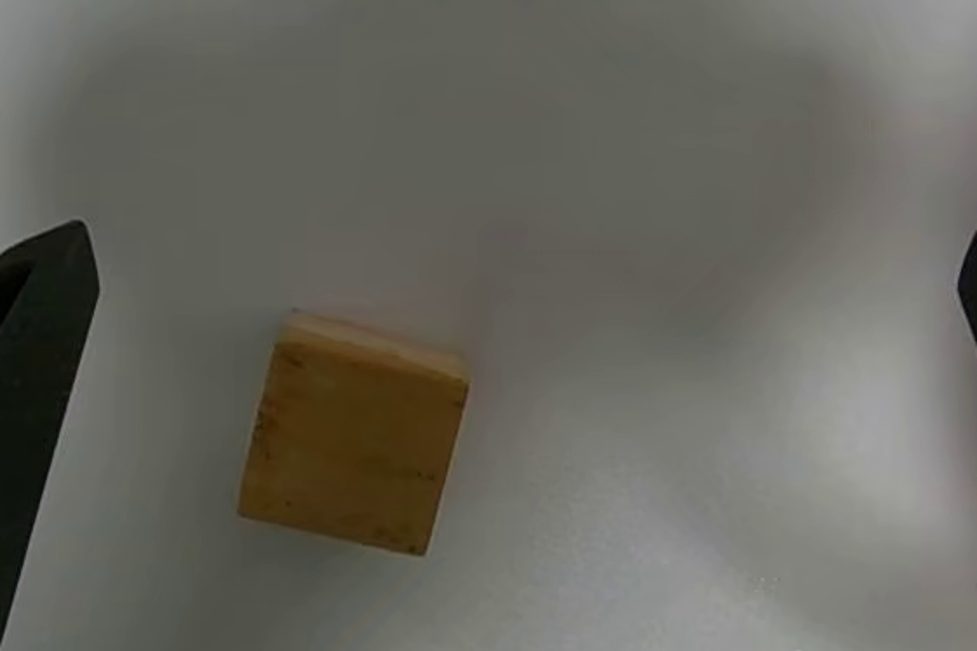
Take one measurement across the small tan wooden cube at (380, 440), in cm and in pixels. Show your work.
True span ~ 2.5 cm
Endpoints: (256, 408), (451, 459)
Span in the image = sqrt((451 - 256)**2 + (459 - 408)**2) = 202 px
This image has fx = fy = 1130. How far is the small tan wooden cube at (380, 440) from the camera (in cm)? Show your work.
Distance = focal length * true span / span in the image = 1130 * 2.5 / 202 = 14.0 cm
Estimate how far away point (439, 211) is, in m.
0.165
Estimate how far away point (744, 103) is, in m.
0.166
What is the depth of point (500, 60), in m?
0.164
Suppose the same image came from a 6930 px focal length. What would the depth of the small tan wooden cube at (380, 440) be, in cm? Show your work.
Distance = focal length * true span / span in the image = 6930 * 2.5 / 202 = 85.8 cm
